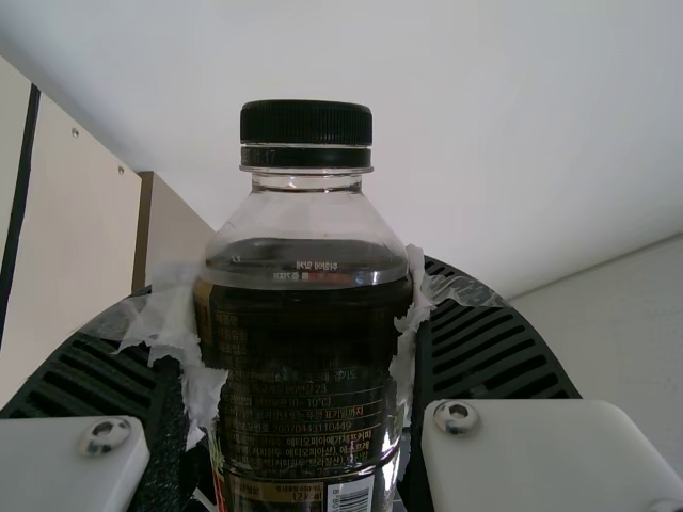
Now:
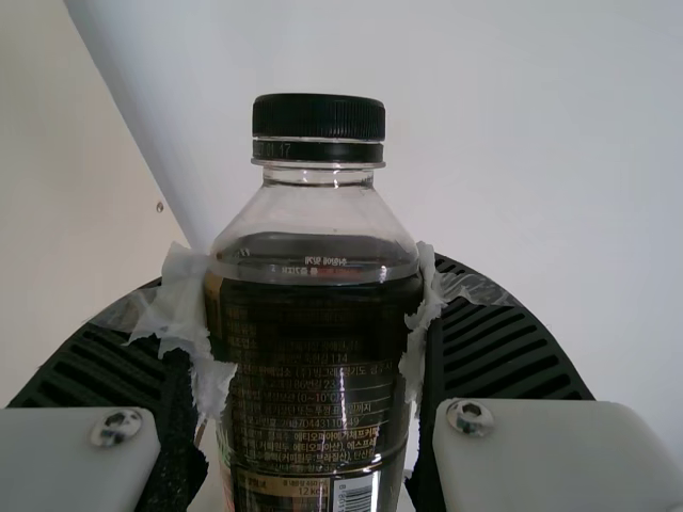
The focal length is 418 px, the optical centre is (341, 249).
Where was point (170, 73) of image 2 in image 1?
out of view
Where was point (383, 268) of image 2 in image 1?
moved
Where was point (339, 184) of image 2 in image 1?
moved
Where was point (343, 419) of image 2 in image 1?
moved
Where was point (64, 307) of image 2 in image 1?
out of view
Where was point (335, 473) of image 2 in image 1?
moved
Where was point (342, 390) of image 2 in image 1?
moved
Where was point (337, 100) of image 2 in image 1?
on the gripper
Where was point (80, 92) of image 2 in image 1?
out of view
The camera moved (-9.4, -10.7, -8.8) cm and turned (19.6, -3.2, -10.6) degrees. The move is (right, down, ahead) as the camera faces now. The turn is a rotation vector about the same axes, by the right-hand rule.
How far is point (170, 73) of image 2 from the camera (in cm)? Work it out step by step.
In image 1: out of view, so can't triangulate
Depth ≈ 47.1 cm
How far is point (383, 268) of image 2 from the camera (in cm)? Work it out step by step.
In image 1: it moved, so can't triangulate
Depth ≈ 9.7 cm
